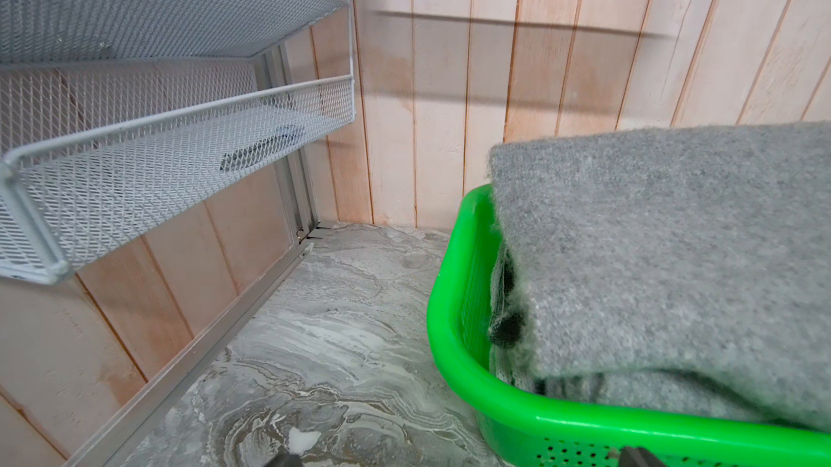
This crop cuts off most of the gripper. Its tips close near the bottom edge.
need to line the fingers up with the green basket near (792, 462), which way, left or right?
right
in my own camera frame should I move up or down so I'm pointing straight at the green basket near (792, 462)
down
How far in the gripper's pointing direction does the green basket near (792, 462) lie beyond the fingertips, in centimetres?
1.6cm
